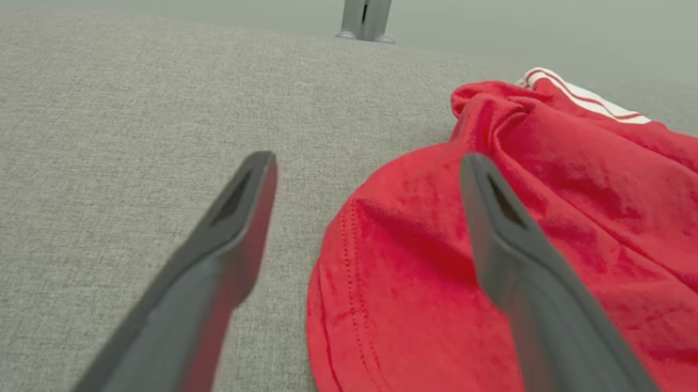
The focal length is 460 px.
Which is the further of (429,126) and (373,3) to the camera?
(373,3)

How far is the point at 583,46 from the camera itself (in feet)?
2.63

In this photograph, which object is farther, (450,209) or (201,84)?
(201,84)

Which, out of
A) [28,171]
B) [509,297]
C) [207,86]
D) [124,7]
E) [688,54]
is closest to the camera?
[509,297]

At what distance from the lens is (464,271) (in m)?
0.20

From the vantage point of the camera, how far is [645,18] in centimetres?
77.6

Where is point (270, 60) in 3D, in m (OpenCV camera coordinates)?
(-0.062, -0.106, 0.349)

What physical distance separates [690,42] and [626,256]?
0.86 metres

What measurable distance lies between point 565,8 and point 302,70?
0.62m

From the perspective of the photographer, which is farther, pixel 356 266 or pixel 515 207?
pixel 356 266

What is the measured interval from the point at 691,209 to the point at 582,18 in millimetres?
663

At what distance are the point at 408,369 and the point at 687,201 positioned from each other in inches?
6.66

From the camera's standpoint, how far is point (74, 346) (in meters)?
0.17

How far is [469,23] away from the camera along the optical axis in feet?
2.45

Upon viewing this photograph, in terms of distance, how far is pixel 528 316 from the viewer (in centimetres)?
7.3

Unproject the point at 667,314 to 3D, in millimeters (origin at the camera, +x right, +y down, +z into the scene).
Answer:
(132, 49, 191)

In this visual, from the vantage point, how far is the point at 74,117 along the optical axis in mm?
261

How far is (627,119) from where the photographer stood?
1.106 feet

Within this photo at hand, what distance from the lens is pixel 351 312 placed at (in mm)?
192

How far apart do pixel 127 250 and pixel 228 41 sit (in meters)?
0.23

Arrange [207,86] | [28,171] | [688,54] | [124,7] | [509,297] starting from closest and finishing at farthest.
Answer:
[509,297] → [28,171] → [207,86] → [124,7] → [688,54]

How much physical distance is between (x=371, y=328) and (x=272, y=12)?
24.74 inches

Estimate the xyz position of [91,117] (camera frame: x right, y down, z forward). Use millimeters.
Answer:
(-150, -46, 263)
